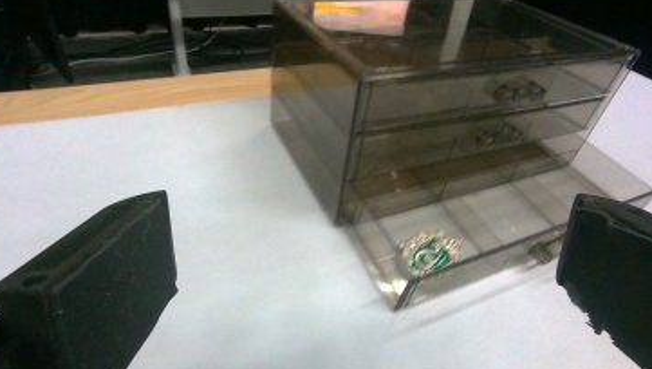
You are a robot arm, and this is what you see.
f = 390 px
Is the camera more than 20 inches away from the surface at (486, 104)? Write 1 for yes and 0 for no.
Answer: 0
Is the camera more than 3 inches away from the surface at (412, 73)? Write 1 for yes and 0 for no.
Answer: 1
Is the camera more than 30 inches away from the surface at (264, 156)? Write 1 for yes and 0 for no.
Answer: 0
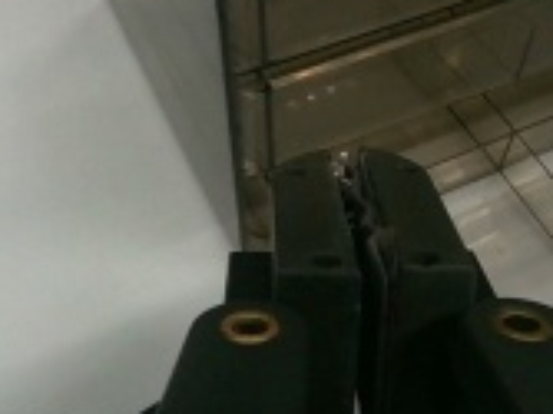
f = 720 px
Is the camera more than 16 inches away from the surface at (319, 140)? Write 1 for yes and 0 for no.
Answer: 0
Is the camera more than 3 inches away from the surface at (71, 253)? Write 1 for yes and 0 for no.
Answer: 1
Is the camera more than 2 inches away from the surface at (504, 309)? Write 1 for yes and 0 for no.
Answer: 1
